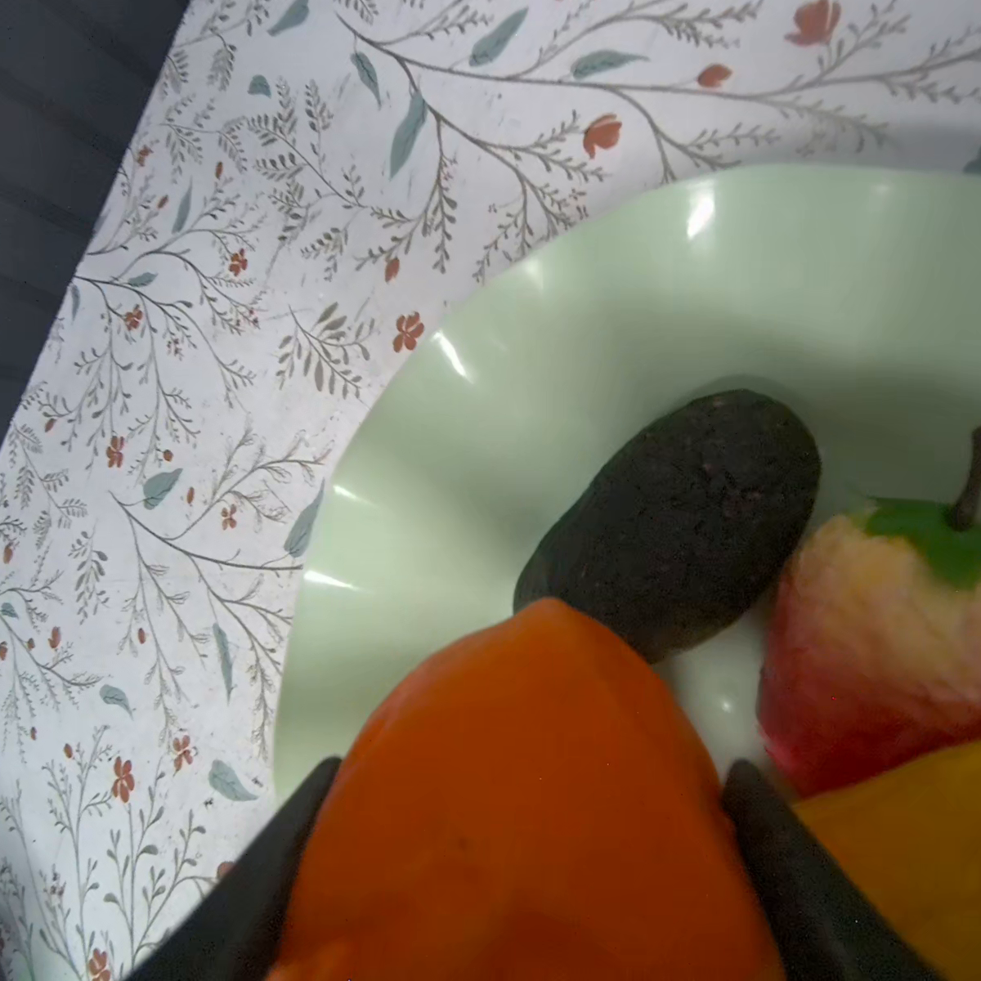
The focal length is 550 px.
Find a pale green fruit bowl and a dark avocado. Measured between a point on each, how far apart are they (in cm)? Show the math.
Pale green fruit bowl: at (925, 304), depth ≈ 11.1 cm
Dark avocado: at (674, 539), depth ≈ 12.6 cm
Offset in the image plane ≈ 6.6 cm
Depth offset = 12.6 - 11.1 = 1.5 cm
Straight-line distance = √(offset in the image plane² + depth offset²) = √(6.6² + 1.5²) = 6.8 cm
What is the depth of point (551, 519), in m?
0.17
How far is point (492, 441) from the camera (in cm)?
16.0
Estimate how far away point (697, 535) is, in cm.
12.5
